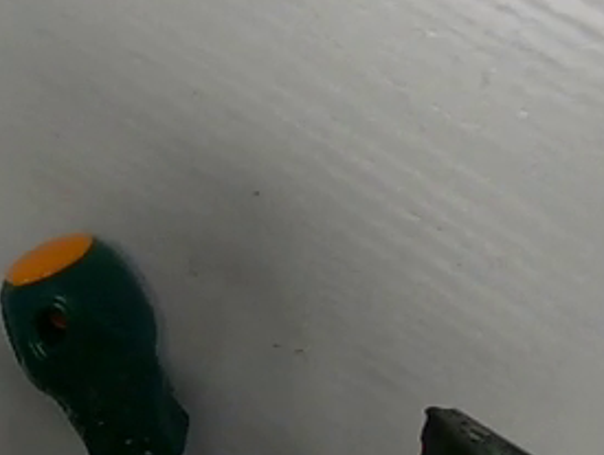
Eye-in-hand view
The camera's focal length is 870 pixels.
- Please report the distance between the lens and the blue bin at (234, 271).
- No blue bin visible
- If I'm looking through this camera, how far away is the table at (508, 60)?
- 203 mm
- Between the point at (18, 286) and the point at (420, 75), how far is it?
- 102 mm
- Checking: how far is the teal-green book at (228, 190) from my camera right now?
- Not visible
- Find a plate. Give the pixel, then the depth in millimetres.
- Not in frame
